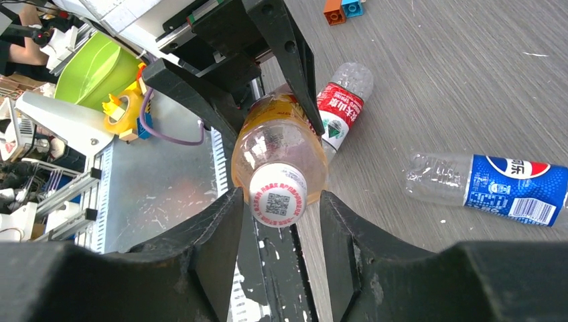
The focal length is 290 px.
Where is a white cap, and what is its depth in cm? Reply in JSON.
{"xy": [278, 186], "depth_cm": 13.8}
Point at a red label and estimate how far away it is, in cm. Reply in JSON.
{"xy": [339, 102], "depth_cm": 41.2}
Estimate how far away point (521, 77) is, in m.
0.359
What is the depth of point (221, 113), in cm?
23.7
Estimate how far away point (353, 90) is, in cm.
41.7
